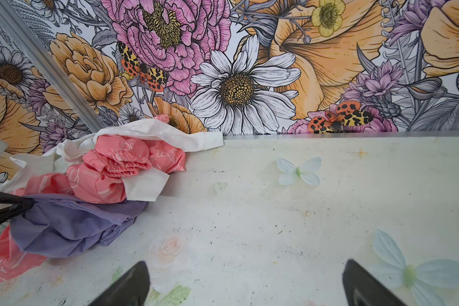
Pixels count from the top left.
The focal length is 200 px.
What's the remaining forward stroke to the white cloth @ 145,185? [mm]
Close to 301 mm.
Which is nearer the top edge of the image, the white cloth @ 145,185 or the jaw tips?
The white cloth @ 145,185 is closer to the top edge than the jaw tips.
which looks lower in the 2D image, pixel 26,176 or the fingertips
The fingertips are lower in the 2D image.
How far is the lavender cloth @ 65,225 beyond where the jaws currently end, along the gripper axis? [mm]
Approx. 211 mm.
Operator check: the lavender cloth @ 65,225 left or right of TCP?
Left, I think.
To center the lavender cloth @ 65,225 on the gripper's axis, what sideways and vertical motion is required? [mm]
It's 327 mm left and 173 mm down.
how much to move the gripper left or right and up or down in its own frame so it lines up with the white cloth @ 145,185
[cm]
Shift 21.7 cm left and 15.3 cm down.
